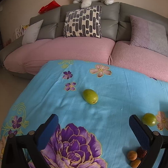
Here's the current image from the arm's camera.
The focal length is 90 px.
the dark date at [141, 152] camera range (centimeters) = 11.0
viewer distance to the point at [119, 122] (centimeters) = 19.7
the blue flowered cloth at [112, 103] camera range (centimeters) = 24.2
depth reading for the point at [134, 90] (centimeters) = 26.3
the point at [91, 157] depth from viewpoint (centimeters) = 14.1
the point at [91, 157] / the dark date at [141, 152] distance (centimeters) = 11.9
